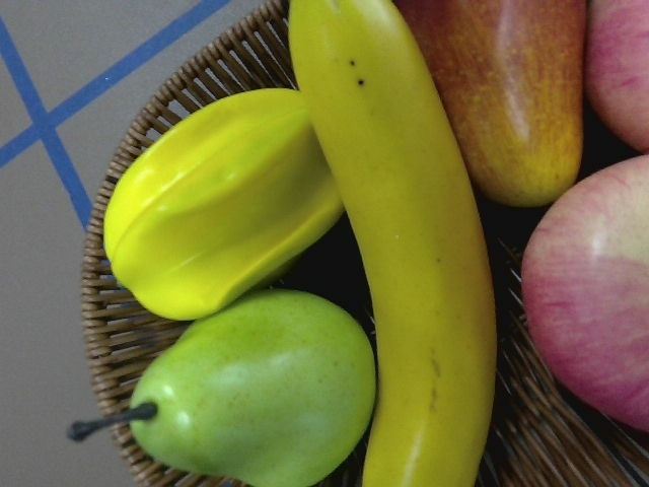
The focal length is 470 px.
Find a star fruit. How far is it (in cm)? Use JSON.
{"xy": [213, 203], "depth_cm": 14.9}
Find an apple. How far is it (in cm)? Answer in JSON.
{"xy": [599, 303], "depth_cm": 12.7}
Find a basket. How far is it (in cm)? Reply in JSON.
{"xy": [219, 87], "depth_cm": 20.0}
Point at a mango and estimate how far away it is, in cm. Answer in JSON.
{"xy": [507, 91], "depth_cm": 14.6}
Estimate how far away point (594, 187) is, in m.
0.14
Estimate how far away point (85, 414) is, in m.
0.23
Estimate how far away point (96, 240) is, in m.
0.20
